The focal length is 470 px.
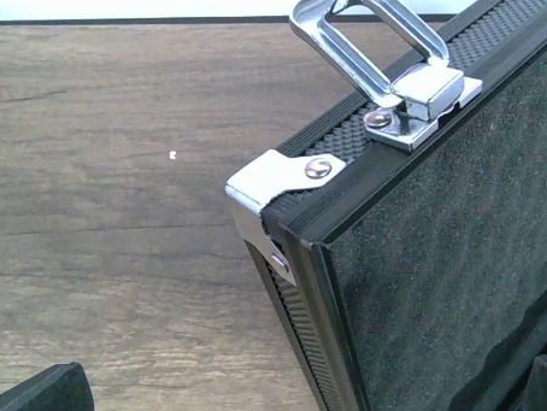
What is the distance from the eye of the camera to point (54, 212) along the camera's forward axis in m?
0.363

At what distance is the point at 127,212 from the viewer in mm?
361

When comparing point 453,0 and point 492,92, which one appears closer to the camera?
point 492,92

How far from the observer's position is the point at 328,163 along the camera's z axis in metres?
0.101

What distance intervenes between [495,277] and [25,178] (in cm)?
34.5

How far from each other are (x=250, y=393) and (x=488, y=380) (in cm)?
13.9

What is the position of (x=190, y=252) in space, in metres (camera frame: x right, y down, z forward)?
(-0.058, 0.034, 0.341)

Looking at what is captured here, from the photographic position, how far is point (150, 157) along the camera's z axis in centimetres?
38.8

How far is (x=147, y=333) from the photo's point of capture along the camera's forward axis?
310mm

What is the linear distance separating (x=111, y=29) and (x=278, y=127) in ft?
0.680

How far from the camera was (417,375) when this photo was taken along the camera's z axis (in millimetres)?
191

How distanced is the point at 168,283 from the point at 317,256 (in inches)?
10.09

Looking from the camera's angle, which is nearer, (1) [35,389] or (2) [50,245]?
(1) [35,389]

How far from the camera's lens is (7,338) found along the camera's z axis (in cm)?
31.2

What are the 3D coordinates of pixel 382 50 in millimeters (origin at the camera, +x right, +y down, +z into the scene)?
(106, -150, 452)

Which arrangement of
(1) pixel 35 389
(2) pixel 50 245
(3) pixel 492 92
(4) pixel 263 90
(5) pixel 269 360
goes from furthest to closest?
1. (4) pixel 263 90
2. (2) pixel 50 245
3. (5) pixel 269 360
4. (3) pixel 492 92
5. (1) pixel 35 389

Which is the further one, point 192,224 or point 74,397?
point 192,224

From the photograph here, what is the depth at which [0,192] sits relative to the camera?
37.4cm

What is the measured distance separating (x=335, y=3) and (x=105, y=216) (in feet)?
0.965

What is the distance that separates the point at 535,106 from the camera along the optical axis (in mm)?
162

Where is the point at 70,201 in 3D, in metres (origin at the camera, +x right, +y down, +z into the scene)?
(-0.153, -0.003, 0.368)

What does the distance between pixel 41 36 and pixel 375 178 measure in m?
0.474

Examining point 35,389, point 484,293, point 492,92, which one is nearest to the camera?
point 35,389
